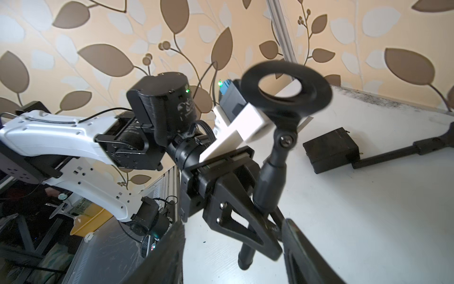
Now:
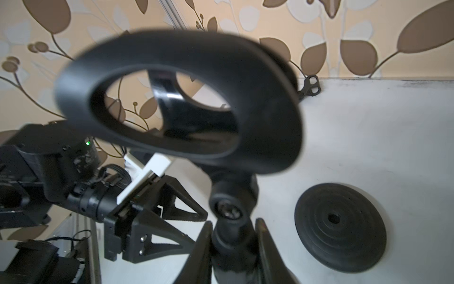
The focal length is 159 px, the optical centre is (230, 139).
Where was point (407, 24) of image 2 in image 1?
out of view
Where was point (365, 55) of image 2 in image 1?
out of view
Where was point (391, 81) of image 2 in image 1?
out of view
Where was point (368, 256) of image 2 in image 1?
out of view
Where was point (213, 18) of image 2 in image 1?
[324, 16]
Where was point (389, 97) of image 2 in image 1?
out of view
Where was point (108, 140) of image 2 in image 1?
moved
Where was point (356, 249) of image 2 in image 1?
out of view
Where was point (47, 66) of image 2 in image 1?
[167, 61]
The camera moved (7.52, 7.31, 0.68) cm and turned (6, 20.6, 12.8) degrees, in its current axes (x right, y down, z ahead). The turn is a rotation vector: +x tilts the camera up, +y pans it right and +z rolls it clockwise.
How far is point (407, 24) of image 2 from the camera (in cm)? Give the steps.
Same point in image 1: out of view, so can't triangulate
Depth ≈ 30.0 cm
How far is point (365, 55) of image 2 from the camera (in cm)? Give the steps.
Same point in image 1: out of view, so can't triangulate
Depth ≈ 36.9 cm
